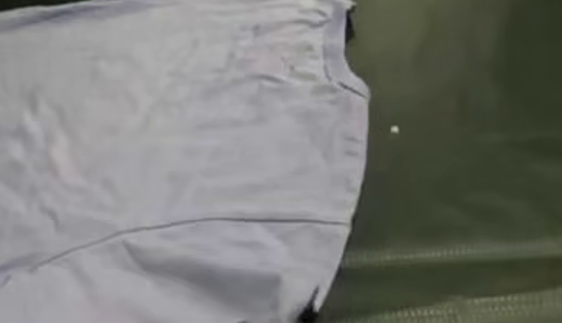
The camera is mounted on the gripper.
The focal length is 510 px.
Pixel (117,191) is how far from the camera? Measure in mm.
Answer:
319 mm.
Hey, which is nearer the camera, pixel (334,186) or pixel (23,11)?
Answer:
Pixel (334,186).
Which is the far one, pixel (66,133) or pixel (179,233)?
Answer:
Pixel (66,133).
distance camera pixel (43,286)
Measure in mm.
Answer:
261 mm.
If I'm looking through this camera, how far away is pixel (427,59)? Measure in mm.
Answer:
386 mm.
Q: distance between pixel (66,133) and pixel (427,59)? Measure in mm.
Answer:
275 mm.
